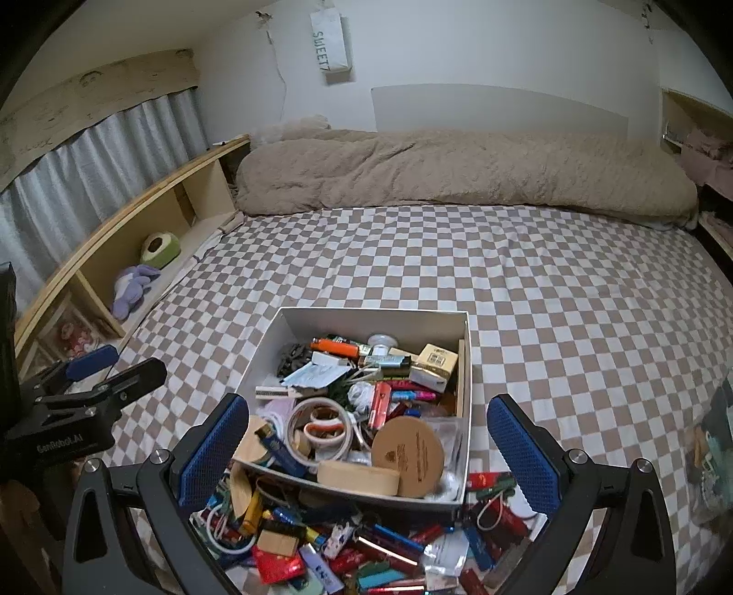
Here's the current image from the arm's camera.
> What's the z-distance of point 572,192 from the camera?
approx. 67.7 centimeters
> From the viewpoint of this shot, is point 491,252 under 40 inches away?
yep
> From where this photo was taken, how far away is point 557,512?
approx. 4.5 centimeters
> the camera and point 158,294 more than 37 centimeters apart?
yep
